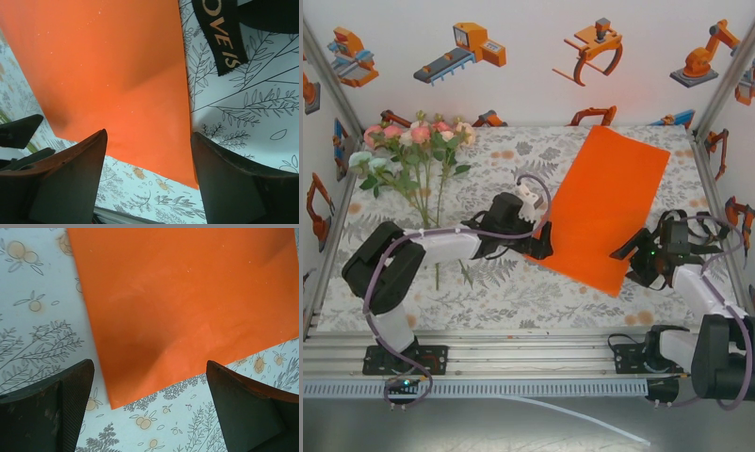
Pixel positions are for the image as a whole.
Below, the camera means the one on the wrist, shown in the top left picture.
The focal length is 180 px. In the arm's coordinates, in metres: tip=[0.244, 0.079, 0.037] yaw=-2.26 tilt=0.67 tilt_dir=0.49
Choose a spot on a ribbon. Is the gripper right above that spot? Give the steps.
Ribbon: pixel (219, 35)
Going straight down, the gripper lands at: (164, 119)
Offset right in the image ≈ 0.033 m
Offset up in the image ≈ 0.076 m
Image right, in the arm's axes = (cos(yaw), sin(yaw)) = (cos(-2.26), sin(-2.26)) = (-0.636, -0.772)
Image up, in the arm's axes = (-sin(yaw), cos(yaw)) = (0.772, -0.636)
Move = offset right × image right + offset up × image up = 0.033 × (-0.636, -0.772) + 0.076 × (0.772, -0.636) = (0.038, -0.074) m
Target = tip + move = (0.244, 0.079) + (0.038, -0.074) = (0.282, 0.005) m
Length of the move = √(0.038² + (-0.074)²) = 0.083 m
Lined up (within 0.02 m)? 0.083 ≥ 0.02, so no
